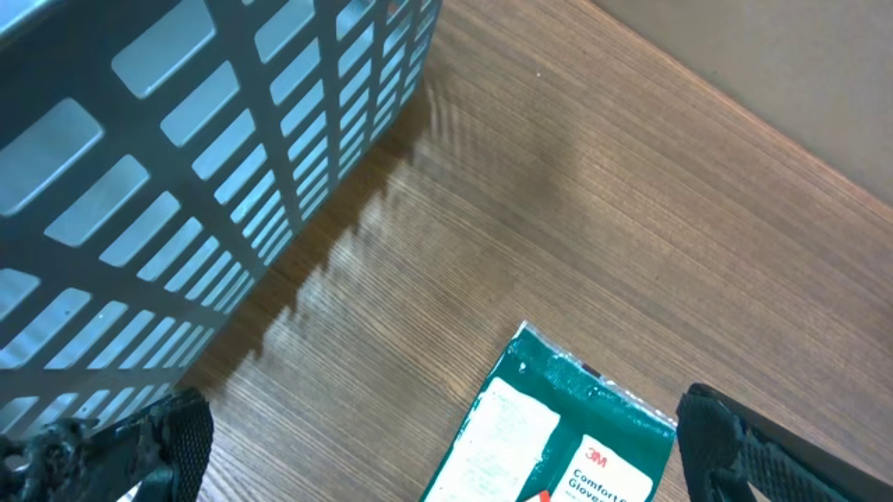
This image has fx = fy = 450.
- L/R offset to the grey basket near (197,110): Left 7 centimetres.
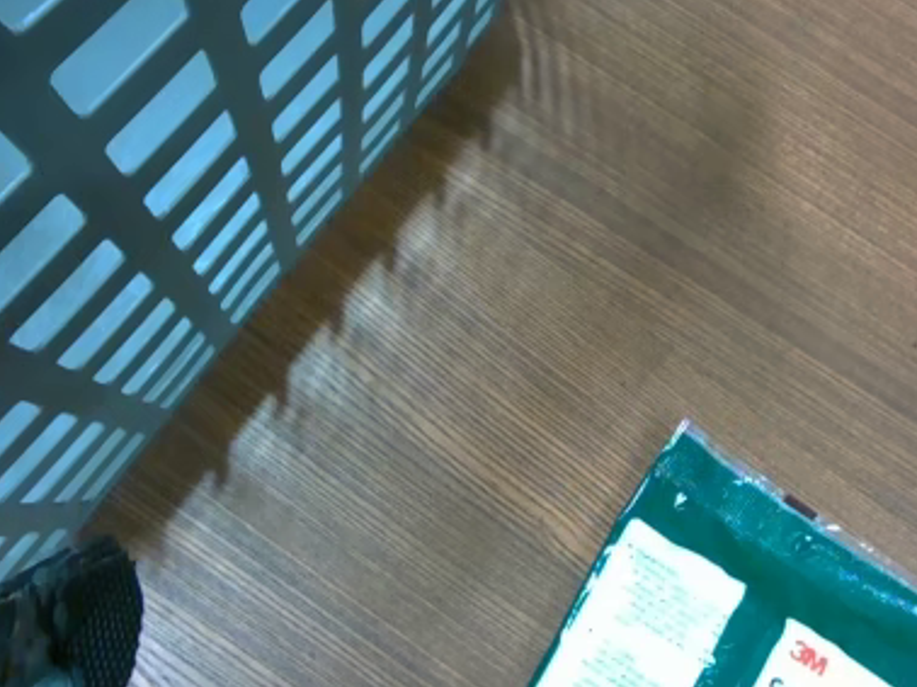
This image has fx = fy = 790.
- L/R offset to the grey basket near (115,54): Left 7 centimetres.
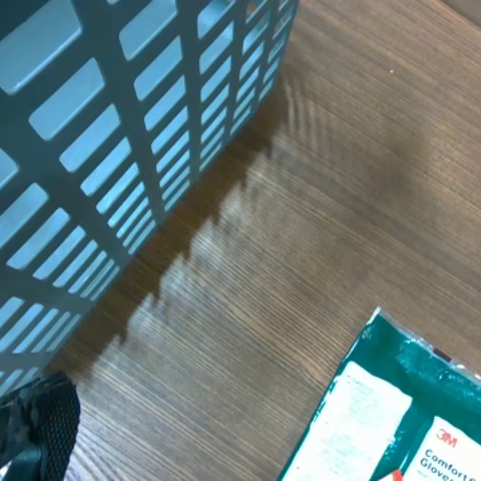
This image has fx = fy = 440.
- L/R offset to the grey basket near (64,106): Left 7 centimetres.
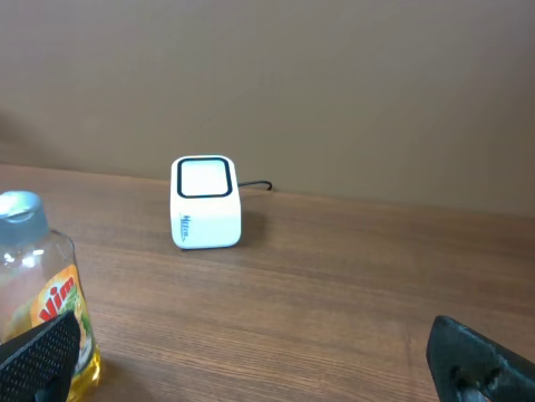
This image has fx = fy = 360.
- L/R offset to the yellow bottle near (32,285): Left 14 centimetres.
